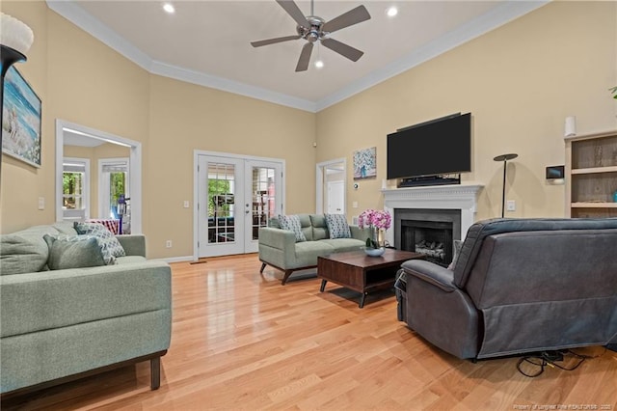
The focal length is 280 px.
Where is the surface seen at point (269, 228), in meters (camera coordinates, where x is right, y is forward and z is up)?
(-0.59, 4.19, -0.34)

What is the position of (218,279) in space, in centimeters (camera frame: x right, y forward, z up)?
(-129, 401, -106)

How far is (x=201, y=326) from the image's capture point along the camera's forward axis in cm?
246

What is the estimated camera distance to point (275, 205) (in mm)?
6395

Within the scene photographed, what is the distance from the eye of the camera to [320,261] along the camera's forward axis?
3.42 m

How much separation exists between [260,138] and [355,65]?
2.46m

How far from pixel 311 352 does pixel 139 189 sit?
4.13 meters

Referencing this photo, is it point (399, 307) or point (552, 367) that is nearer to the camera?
point (552, 367)

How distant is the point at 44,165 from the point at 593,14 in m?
6.07

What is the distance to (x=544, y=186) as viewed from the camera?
3.25 meters

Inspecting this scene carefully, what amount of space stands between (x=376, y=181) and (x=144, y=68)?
179 inches

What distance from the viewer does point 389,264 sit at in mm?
3078

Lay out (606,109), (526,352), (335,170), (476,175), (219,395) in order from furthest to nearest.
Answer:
(335,170)
(476,175)
(606,109)
(526,352)
(219,395)

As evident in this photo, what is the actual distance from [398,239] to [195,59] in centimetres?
472

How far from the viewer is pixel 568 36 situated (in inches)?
122

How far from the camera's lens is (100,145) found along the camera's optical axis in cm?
738

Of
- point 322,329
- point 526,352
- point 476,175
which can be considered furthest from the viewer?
point 476,175

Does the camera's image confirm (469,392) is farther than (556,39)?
No

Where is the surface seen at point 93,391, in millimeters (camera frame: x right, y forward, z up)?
(-1236, 1603, -1065)

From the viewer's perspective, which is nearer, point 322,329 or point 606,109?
point 322,329

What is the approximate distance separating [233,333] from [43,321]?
4.26 ft

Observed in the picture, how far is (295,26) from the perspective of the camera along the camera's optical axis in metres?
3.97

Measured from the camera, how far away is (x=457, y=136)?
4094mm
